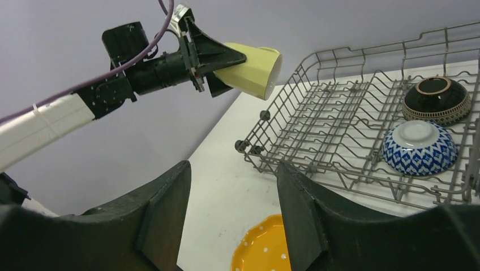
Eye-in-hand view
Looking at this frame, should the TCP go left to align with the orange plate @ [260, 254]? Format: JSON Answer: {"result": false}
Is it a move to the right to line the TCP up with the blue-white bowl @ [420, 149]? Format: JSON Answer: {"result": true}
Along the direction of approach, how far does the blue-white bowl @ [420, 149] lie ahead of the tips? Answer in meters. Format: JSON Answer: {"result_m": 0.163}
